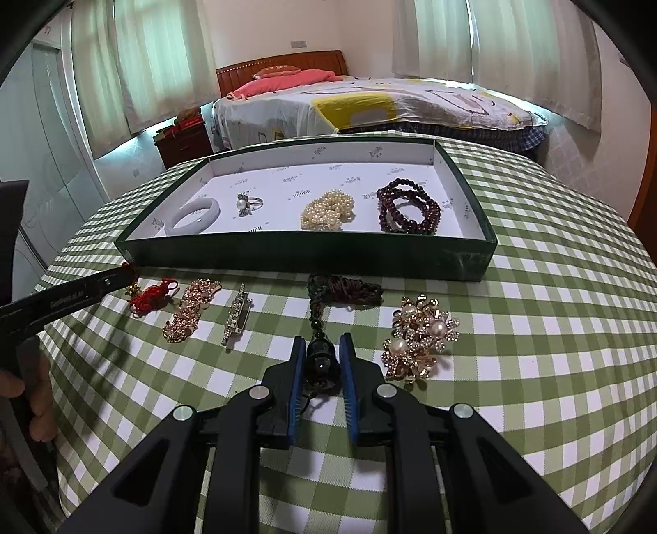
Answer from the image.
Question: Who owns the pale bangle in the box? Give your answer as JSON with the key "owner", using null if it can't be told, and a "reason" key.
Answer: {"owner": null, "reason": "The photo doesn't show who the bangle belongs to."}

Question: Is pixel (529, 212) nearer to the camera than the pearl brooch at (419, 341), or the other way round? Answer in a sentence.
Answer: Between pixel (529, 212) and the pearl brooch at (419, 341), the nearer to the camera turns out to be the pearl brooch at (419, 341).

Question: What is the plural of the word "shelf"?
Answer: Shelves

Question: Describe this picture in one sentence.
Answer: A robot gripper with blue-edged fingers reaches toward jewelry laid in and around a shallow box on a green and white checked tablecloth, with a bed and curtained windows behind.

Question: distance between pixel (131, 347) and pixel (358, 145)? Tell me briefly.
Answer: Measured point to point, pixel (131, 347) and pixel (358, 145) are 31cm apart.

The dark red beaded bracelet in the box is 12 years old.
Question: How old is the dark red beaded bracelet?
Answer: 12 years old

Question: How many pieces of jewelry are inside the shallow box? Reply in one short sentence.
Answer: There are four pieces of jewelry in the box.

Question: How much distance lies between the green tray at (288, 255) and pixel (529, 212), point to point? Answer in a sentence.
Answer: Between the green tray at (288, 255) and pixel (529, 212), the distance is 25cm.

